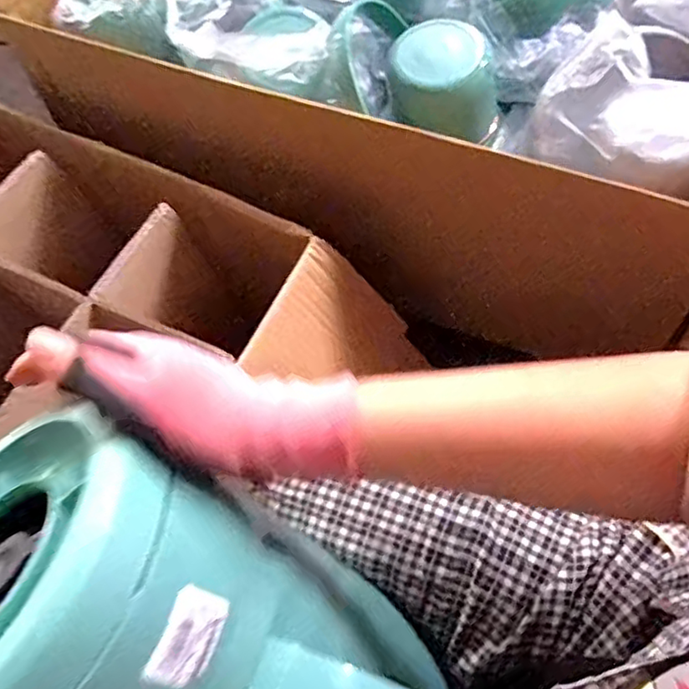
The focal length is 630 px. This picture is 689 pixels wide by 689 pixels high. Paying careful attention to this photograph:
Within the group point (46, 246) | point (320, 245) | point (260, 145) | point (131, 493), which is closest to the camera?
point (131, 493)

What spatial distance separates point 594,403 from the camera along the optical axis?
25.3 cm

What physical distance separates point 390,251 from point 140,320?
0.946 ft

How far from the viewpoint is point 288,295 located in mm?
536

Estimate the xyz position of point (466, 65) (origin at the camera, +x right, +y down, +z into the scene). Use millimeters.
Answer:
(114, -252, 561)

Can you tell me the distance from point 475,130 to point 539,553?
0.404 metres

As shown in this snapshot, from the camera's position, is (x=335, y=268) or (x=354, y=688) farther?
(x=335, y=268)

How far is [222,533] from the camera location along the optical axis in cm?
27.9

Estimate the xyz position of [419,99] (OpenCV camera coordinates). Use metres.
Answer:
(0.073, -0.227, 0.582)

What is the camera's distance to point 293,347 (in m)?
0.539

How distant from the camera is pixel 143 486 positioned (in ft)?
0.844

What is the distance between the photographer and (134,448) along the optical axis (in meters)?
0.265

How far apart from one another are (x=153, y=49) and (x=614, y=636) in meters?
0.621

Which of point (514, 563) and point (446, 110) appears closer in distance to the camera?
point (514, 563)

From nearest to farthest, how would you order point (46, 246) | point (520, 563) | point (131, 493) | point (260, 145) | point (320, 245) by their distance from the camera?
point (131, 493) < point (520, 563) < point (320, 245) < point (46, 246) < point (260, 145)

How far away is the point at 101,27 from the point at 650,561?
636 millimetres

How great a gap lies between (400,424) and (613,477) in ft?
0.316

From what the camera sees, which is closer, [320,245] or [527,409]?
[527,409]

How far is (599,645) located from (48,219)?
1.897 ft

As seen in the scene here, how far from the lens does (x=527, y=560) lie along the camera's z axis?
1.193 feet

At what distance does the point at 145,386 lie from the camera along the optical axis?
262 mm

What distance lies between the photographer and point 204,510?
0.274 meters

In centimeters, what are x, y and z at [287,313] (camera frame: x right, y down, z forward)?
(-4.4, -2.5, 53.6)
